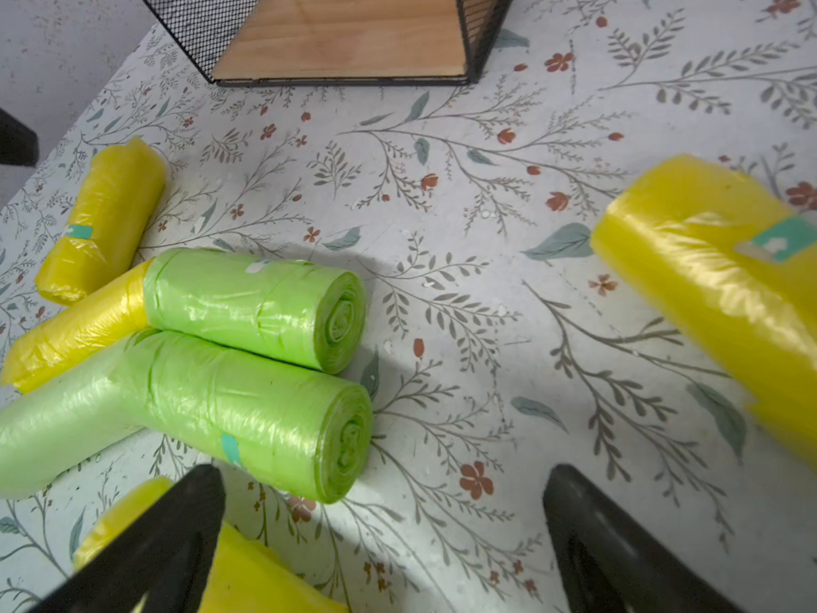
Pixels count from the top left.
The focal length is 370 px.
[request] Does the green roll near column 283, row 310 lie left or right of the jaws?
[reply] left
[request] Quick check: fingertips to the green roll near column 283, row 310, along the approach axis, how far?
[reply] around 0.088 metres
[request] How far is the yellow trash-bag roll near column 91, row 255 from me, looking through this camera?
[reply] around 0.284 metres
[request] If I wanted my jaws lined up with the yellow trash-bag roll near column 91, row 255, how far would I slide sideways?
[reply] 0.229 metres left
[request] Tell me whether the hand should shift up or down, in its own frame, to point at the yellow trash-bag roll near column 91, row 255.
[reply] down
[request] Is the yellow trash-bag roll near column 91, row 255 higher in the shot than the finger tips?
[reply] yes
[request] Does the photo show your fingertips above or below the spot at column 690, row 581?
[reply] above
